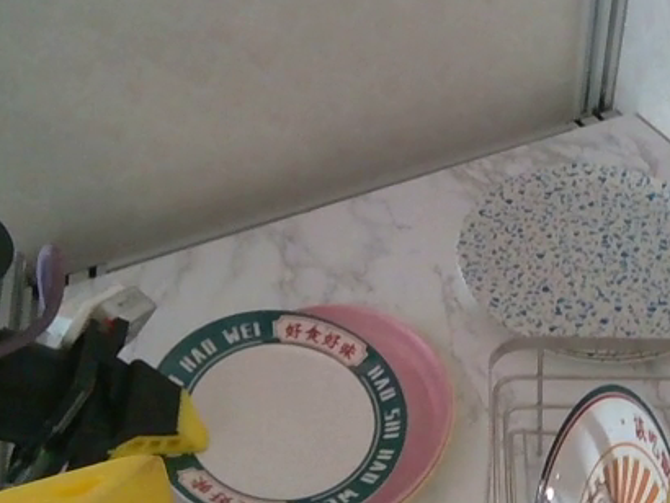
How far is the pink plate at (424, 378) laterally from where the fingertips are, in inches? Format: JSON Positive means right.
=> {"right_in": 0.1}
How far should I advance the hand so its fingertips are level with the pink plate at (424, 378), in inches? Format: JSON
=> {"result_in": 13.9}
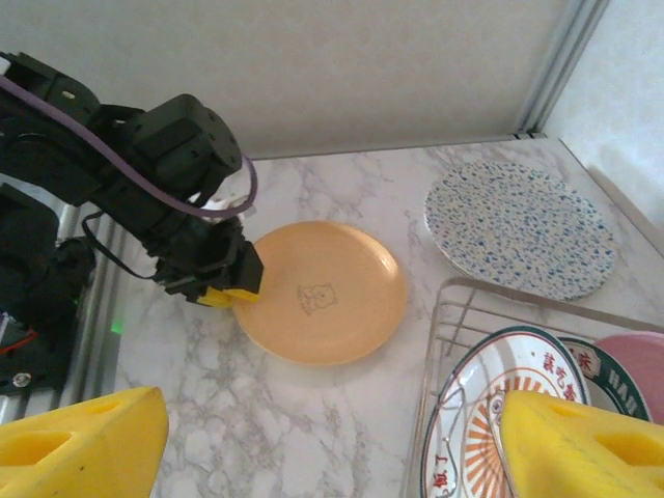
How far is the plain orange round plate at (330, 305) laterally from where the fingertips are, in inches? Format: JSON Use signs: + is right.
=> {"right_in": -0.2}
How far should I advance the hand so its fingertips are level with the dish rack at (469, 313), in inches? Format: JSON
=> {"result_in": 13.5}
